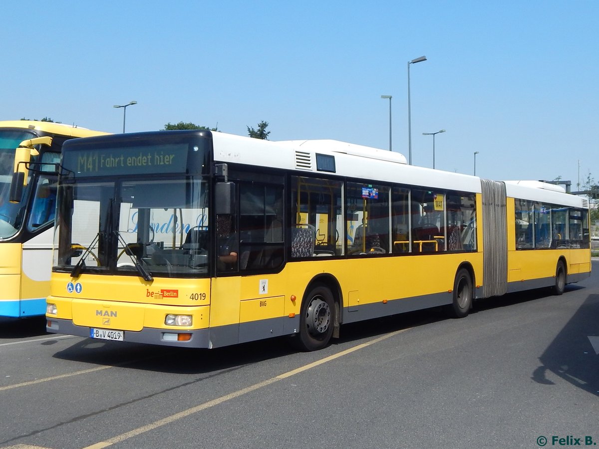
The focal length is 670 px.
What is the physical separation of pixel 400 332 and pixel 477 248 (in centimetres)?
392

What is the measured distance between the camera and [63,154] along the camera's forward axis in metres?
8.99

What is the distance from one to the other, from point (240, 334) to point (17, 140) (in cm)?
543

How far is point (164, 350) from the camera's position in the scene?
32.0ft

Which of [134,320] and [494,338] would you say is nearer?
[134,320]

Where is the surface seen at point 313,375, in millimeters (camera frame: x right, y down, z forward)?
(170, 1808, 8055)

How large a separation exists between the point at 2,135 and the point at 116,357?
14.6 ft

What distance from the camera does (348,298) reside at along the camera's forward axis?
413 inches

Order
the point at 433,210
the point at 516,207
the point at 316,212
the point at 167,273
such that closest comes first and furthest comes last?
1. the point at 167,273
2. the point at 316,212
3. the point at 433,210
4. the point at 516,207

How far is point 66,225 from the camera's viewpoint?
29.0 feet

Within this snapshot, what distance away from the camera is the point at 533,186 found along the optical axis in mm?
19188

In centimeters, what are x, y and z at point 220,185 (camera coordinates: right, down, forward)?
(-92, -45, 787)

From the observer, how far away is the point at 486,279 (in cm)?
1536

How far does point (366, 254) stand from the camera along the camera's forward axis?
11.0 m

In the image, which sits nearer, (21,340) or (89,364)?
(89,364)

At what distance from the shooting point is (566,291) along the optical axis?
22.0 metres

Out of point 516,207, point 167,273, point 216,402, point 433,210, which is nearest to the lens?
point 216,402

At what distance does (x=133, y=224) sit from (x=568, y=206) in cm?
1610

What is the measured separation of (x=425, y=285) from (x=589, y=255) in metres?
12.0

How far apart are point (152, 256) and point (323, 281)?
118 inches

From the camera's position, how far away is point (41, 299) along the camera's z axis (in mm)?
10922

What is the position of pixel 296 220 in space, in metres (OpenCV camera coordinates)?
(-0.04, -0.06, 9.49)

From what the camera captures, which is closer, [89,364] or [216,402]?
[216,402]
